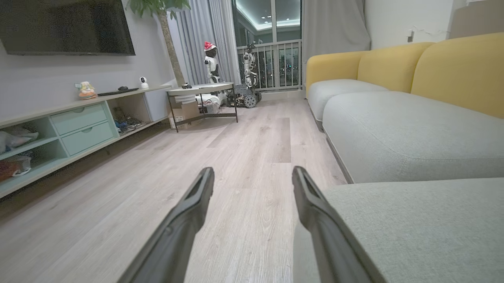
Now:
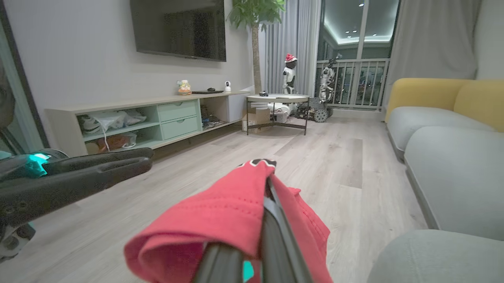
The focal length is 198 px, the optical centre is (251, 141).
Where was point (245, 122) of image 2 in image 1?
[172, 119]
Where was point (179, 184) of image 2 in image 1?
[97, 204]
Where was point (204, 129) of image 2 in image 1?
[121, 134]
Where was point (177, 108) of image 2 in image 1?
[79, 116]
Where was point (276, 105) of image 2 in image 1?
[204, 96]
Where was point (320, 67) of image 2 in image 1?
[241, 53]
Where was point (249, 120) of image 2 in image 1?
[176, 116]
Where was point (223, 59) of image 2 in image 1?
[132, 53]
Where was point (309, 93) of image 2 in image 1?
[236, 80]
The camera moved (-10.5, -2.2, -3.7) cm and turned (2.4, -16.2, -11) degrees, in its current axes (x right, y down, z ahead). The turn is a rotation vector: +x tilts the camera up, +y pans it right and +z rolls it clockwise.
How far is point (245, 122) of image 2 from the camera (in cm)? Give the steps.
Match in image 1: (172, 119)
Lens distortion: small
With the camera's turn undone = (172, 119) rotated by (-2.4, 16.2, 11) degrees = (236, 120)
Shift in x = 236 - 245 = -9 px, too small to triangulate
Depth by eye ≈ 256.2 cm
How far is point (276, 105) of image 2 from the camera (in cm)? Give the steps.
Match in image 1: (204, 96)
Lens distortion: small
With the camera's turn undone = (204, 96) rotated by (-2.4, 16.2, 11) degrees = (269, 103)
Shift in x = 269 - 276 = -7 px, too small to triangulate
Depth by eye ≈ 327.9 cm
